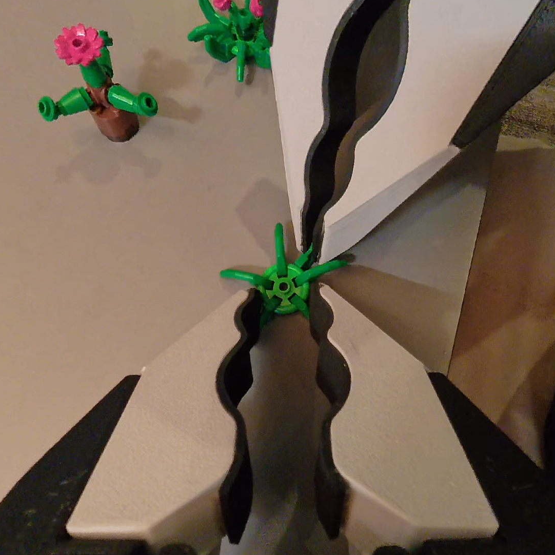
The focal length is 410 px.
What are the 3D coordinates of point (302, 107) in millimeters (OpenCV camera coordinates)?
(8, -47, 126)

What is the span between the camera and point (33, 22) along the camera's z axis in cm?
20.1

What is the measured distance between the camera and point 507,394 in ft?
0.485

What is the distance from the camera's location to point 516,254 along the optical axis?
165 millimetres

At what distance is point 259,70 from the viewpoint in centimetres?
19.3

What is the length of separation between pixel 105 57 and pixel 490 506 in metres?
0.181

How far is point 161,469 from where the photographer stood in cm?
6.9

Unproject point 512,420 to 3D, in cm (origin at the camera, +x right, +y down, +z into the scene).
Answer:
(8.9, 5.5, 14.6)

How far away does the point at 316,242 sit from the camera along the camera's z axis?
146 mm

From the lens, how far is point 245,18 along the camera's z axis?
0.600 feet

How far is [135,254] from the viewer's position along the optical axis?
0.533ft

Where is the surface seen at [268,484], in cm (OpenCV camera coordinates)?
(-0.3, 7.1, 13.1)

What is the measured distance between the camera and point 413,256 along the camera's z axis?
0.530 feet
